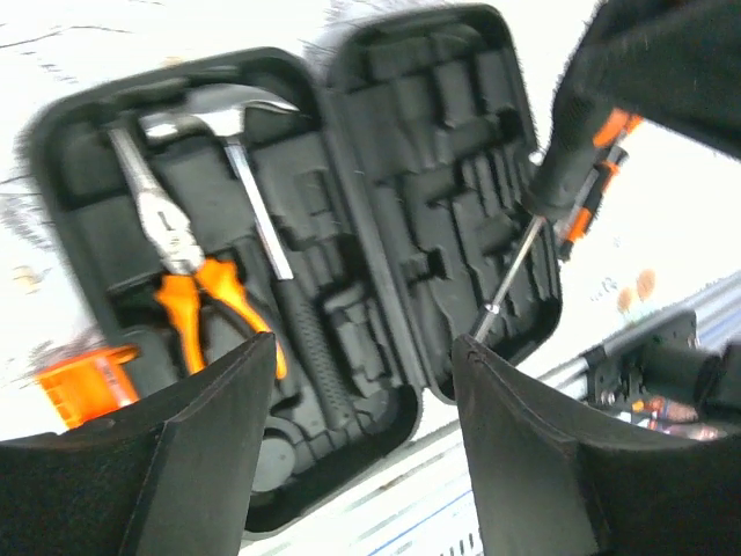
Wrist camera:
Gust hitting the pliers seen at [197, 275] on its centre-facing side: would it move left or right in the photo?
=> left
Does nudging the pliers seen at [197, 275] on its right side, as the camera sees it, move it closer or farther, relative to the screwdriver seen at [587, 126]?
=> farther
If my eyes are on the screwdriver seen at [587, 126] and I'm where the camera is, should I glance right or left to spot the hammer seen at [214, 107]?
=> left
